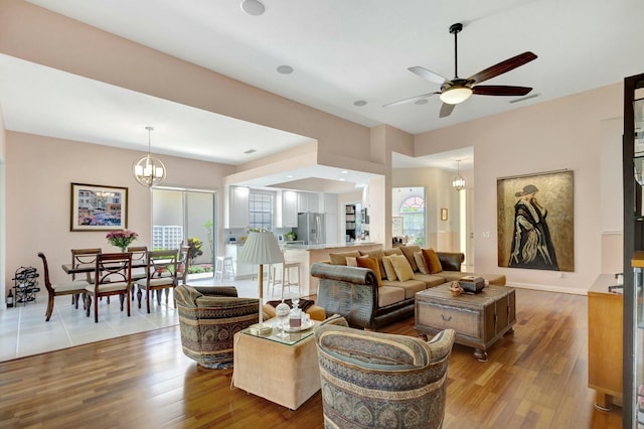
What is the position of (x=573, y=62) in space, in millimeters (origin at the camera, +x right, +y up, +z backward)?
(3709, 2237, -4488)

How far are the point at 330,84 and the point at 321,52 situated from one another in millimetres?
934

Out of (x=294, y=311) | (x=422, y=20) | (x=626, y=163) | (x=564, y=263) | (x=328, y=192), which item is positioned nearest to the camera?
(x=626, y=163)

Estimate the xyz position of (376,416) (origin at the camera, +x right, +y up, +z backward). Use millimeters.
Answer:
(280, -1030, -1551)

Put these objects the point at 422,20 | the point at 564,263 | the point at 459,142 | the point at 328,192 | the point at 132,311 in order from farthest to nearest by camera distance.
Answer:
the point at 328,192 → the point at 459,142 → the point at 564,263 → the point at 132,311 → the point at 422,20

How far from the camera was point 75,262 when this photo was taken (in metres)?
5.59

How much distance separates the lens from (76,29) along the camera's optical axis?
10.9ft

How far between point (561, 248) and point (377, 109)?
4408 millimetres

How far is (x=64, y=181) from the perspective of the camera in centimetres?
575

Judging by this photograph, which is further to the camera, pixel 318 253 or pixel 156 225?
pixel 156 225

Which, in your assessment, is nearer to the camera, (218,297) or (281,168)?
(218,297)

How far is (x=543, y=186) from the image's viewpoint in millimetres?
5961

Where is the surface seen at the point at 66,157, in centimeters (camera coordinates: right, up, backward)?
(-485, 108, -578)

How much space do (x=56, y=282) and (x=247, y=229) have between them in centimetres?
396

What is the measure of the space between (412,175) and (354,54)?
5.66 meters

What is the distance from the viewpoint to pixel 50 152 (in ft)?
18.4

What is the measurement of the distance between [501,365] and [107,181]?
7.31 meters

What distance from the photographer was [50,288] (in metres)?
4.15

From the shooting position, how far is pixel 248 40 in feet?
12.2

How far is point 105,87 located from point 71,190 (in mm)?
3313

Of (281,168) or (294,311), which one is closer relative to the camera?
(294,311)

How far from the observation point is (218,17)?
130 inches

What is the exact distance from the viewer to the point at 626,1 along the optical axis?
323 cm
